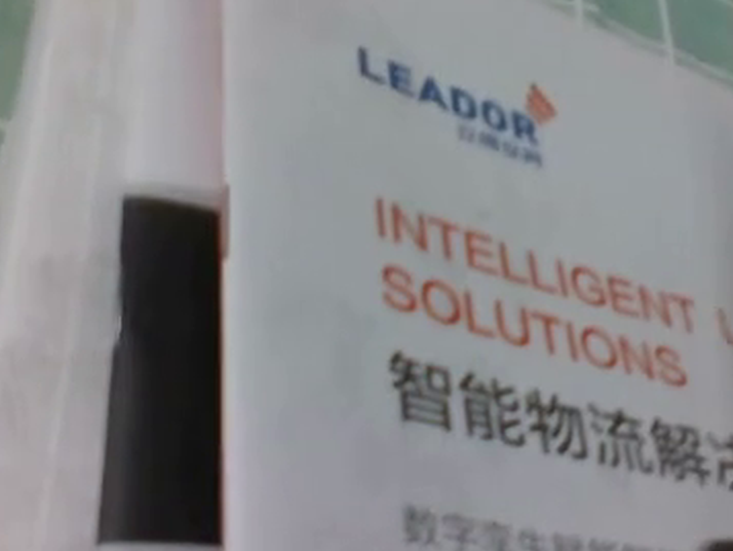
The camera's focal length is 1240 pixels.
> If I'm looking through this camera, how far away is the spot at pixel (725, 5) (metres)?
around 0.463 m
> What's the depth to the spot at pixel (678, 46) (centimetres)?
around 43.3 cm
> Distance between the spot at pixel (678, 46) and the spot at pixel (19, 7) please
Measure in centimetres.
around 22.9 cm
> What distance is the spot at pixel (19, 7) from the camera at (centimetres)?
around 31.5 cm
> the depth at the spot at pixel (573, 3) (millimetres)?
around 422 mm
